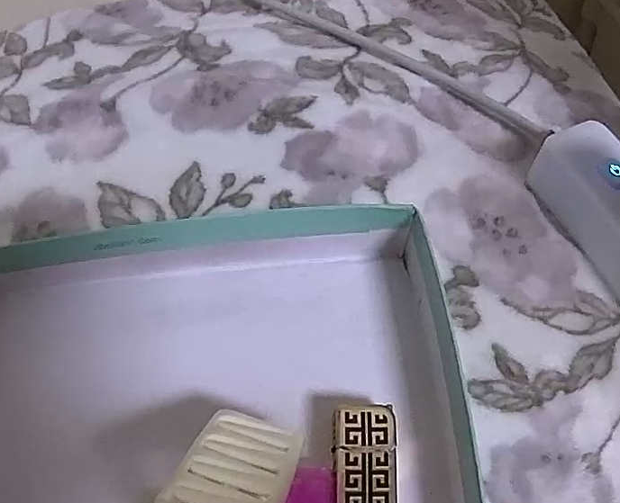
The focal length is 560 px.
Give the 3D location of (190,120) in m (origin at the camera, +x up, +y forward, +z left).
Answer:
(0.070, 0.280, 0.059)

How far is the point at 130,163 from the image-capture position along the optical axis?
0.865 feet

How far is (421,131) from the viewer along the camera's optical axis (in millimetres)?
279

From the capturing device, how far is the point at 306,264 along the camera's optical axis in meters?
0.23

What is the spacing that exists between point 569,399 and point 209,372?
146 millimetres

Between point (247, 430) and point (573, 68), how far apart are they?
317mm

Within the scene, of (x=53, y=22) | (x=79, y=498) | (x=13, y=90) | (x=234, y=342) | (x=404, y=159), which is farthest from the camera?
(x=53, y=22)

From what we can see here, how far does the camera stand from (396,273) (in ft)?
0.75

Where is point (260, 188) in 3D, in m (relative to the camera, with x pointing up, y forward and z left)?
(0.029, 0.255, 0.022)

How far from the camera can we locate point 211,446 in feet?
0.50

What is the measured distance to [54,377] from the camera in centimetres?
19.8

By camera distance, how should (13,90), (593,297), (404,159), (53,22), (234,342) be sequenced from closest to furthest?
(234,342)
(593,297)
(404,159)
(13,90)
(53,22)

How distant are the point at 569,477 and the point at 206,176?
0.671 feet

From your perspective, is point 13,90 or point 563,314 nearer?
point 563,314

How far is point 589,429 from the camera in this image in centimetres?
19.7

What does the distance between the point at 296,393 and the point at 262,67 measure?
19.1 cm

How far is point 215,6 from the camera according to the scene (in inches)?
13.53

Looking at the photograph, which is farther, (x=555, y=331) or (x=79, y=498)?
(x=555, y=331)

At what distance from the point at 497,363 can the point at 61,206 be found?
8.21 inches

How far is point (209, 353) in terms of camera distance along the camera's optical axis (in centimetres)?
20.6

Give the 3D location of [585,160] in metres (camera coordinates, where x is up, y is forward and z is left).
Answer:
(0.049, 0.240, -0.130)

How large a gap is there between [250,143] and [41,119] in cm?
12.3

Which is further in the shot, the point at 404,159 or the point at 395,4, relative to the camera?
the point at 395,4
